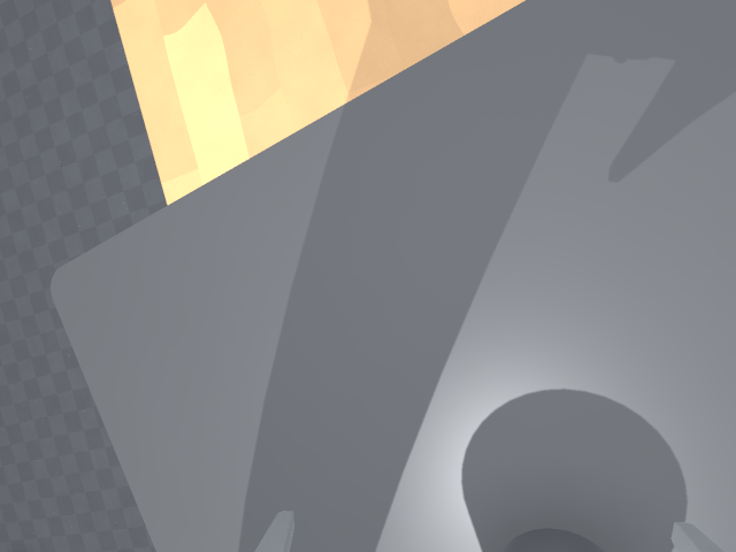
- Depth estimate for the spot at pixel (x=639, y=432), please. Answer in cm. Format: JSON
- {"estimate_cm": 22}
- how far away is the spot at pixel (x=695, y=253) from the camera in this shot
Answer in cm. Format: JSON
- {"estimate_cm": 21}
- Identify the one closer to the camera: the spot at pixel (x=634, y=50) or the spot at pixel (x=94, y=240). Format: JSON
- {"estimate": "spot at pixel (x=634, y=50)"}
